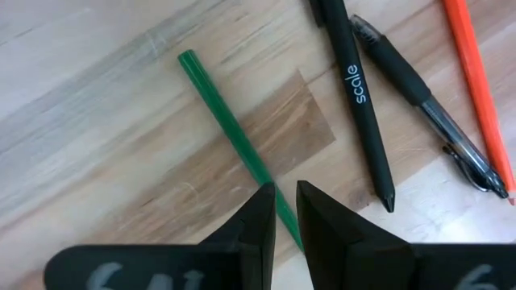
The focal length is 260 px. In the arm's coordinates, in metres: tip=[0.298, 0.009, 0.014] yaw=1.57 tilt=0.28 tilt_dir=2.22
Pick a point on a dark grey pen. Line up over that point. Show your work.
Dark grey pen: pixel (477, 169)
Where the gripper would land: (270, 177)
Gap right in the image ≈ 0.119 m
Gap up in the image ≈ -0.001 m
Image right, in the arm's axes = (cos(yaw), sin(yaw)) = (cos(1.57), sin(1.57)) = (0.001, 1.000)
Image up, in the arm's axes = (-sin(yaw), cos(yaw)) = (-1.000, 0.001)
Move = gap right * image right + gap up * image up = 0.119 * (0.001, 1.000) + (-0.001) * (-1.000, 0.001) = (0.001, 0.119) m
Goal = tip + move = (0.298, 0.009) + (0.001, 0.119) = (0.299, 0.128) m
Length of the move = sqrt(0.001^2 + 0.119^2) = 0.119 m
Already lined up (within 0.02 m)? 0.119 >= 0.02, so no
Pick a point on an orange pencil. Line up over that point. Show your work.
Orange pencil: pixel (501, 161)
Where the gripper would land: (270, 177)
Gap right in the image ≈ 0.138 m
Gap up in the image ≈ 0.002 m
Image right, in the arm's axes = (cos(yaw), sin(yaw)) = (cos(1.57), sin(1.57)) = (0.001, 1.000)
Image up, in the arm's axes = (-sin(yaw), cos(yaw)) = (-1.000, 0.001)
Move = gap right * image right + gap up * image up = 0.138 * (0.001, 1.000) + 0.002 * (-1.000, 0.001) = (-0.002, 0.138) m
Goal = tip + move = (0.298, 0.009) + (-0.002, 0.138) = (0.296, 0.147) m
Length of the move = sqrt((-0.002)^2 + 0.138^2) = 0.138 m
Already lined up (within 0.02 m)? 0.138 >= 0.02, so no
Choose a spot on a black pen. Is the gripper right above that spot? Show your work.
Black pen: pixel (330, 14)
Where the gripper would land: (270, 177)
Gap right in the image ≈ 0.025 m
Gap up in the image ≈ 0.075 m
Image right, in the arm's axes = (cos(yaw), sin(yaw)) = (cos(1.57), sin(1.57)) = (0.001, 1.000)
Image up, in the arm's axes = (-sin(yaw), cos(yaw)) = (-1.000, 0.001)
Move = gap right * image right + gap up * image up = 0.025 * (0.001, 1.000) + 0.075 * (-1.000, 0.001) = (-0.075, 0.025) m
Goal = tip + move = (0.298, 0.009) + (-0.075, 0.025) = (0.223, 0.034) m
Length of the move = sqrt((-0.075)^2 + 0.025^2) = 0.079 m
Lined up (within 0.02 m)? 0.079 >= 0.02, so no
